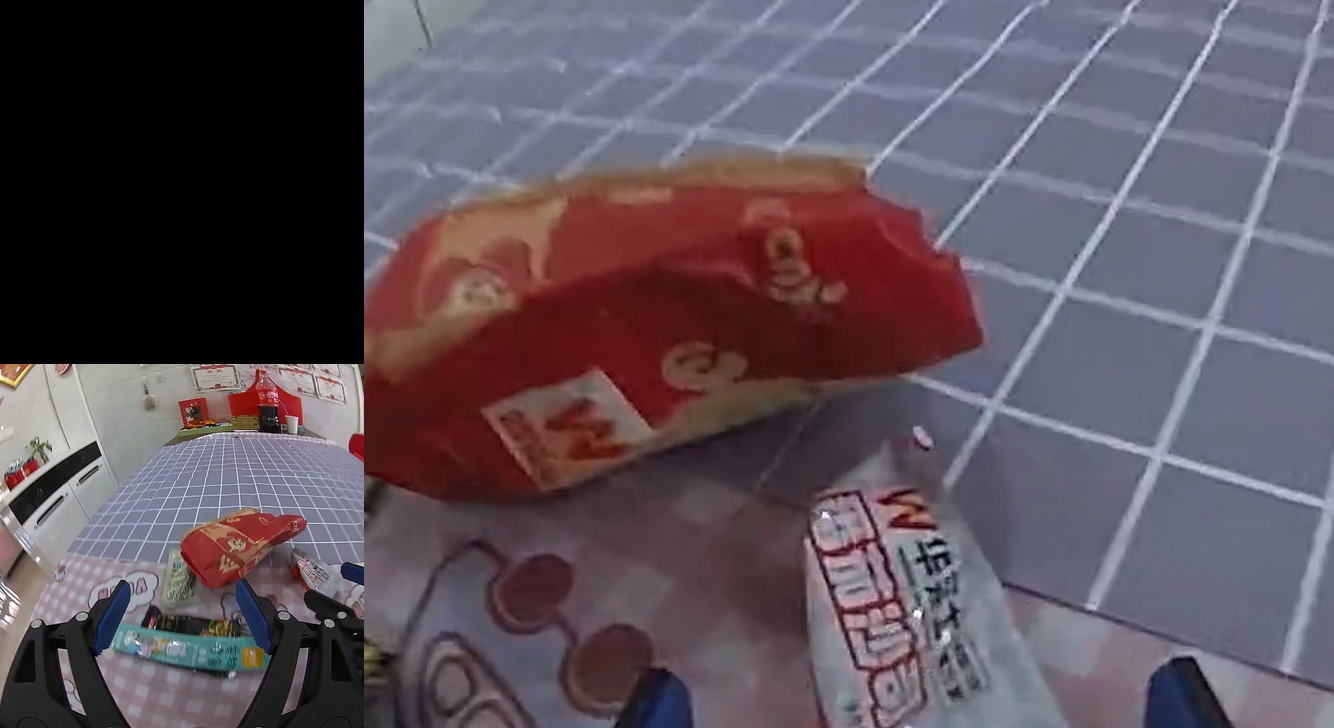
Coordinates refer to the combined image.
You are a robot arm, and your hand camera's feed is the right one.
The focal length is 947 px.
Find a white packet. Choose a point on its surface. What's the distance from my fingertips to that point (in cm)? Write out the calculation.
Where the fingertips would meet: pixel (920, 706), depth ≈ 12.9 cm
White packet: pixel (930, 701), depth ≈ 12.7 cm
Ahead = object depth - fingertip depth = 12.7 - 12.9 = -0.2 cm
Right of the fingertips ≈ 0.1 cm
Down from the fingertips ≈ -0.1 cm
Total distance = √(ahead² + right² + down²) = √((-0.2)² + 0.1² + (-0.1)²) = 0.2 cm
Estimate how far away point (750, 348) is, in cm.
15.5
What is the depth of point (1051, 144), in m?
0.248
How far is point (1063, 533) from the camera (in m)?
0.163
